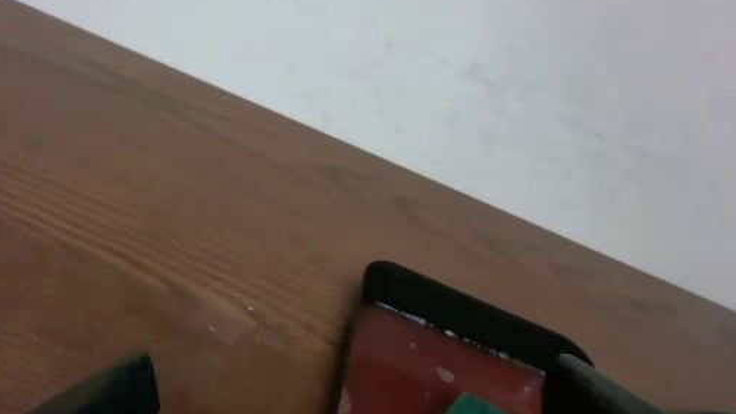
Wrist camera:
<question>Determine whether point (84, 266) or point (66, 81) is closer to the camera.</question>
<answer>point (84, 266)</answer>
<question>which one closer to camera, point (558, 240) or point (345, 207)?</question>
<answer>point (345, 207)</answer>
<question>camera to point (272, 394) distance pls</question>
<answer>about 0.276 m</answer>
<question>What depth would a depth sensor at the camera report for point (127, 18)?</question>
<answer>about 0.559 m</answer>
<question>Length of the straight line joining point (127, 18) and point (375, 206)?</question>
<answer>about 0.376 m</answer>
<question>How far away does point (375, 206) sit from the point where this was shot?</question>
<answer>about 0.507 m</answer>
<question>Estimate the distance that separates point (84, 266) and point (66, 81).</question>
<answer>about 0.262 m</answer>
